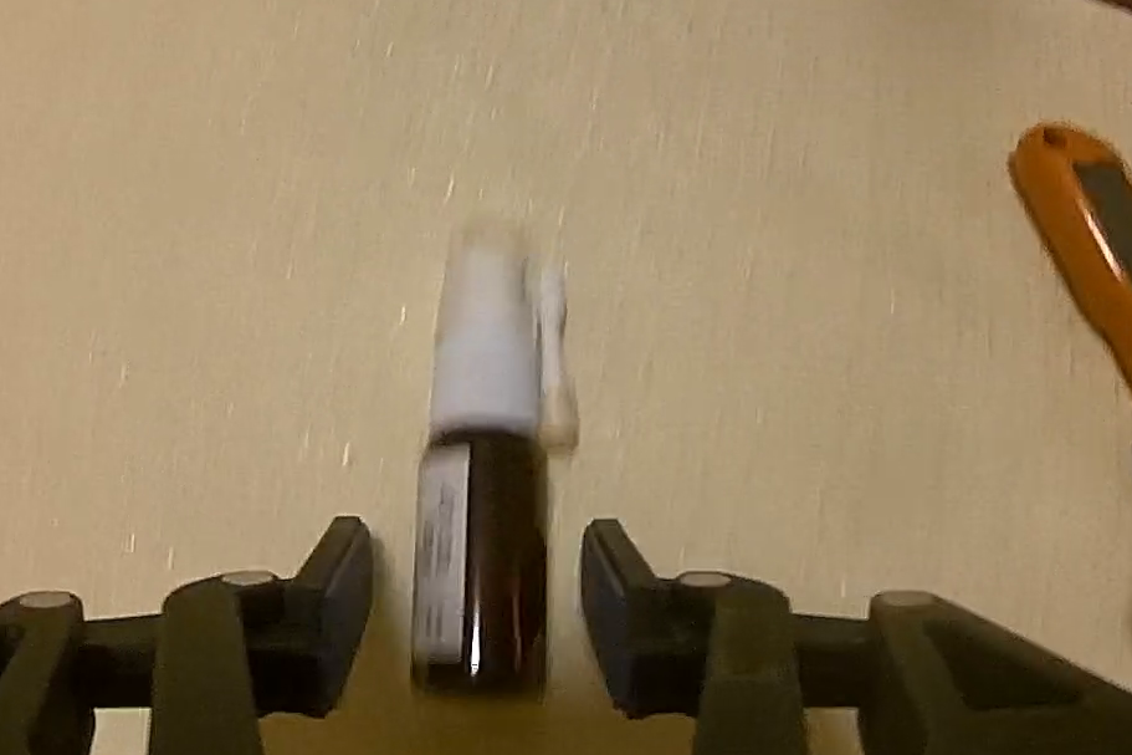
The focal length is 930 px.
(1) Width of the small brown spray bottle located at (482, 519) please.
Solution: 24 millimeters
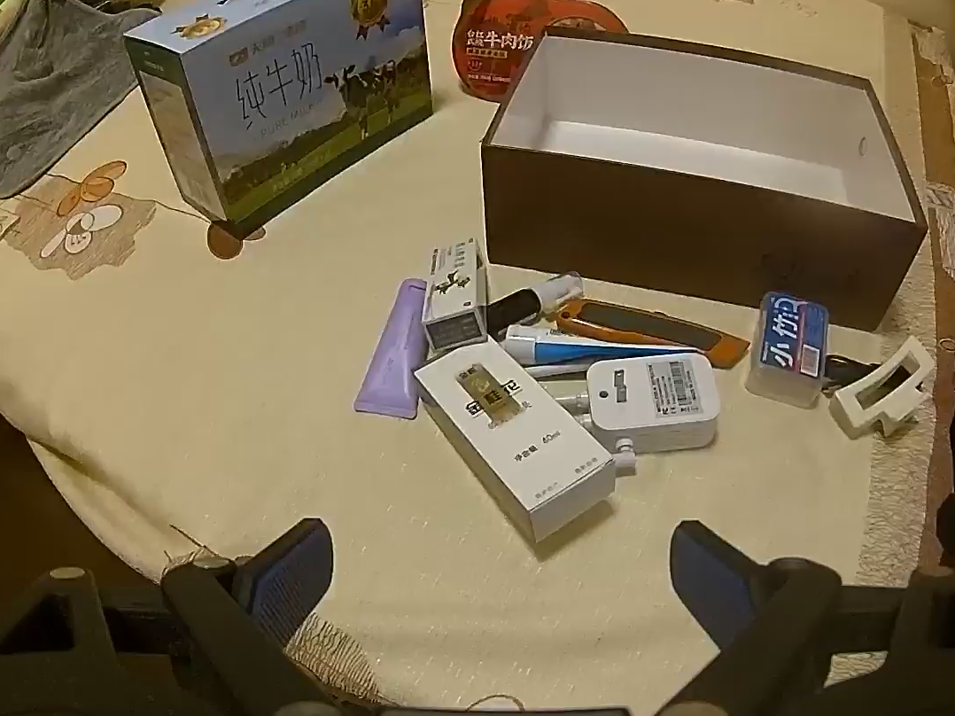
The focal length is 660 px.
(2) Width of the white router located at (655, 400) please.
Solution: 89 millimeters
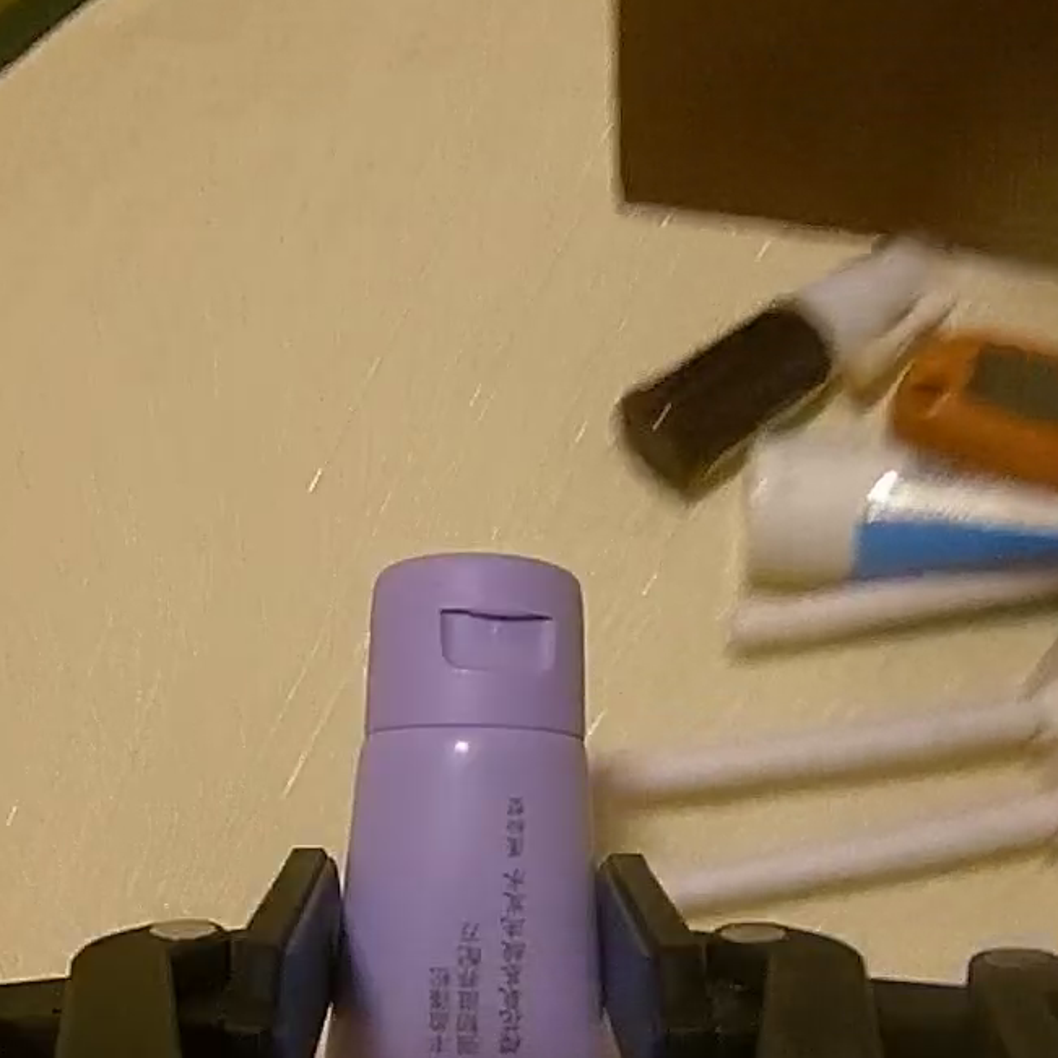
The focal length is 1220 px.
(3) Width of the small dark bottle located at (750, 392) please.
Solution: 23 millimeters
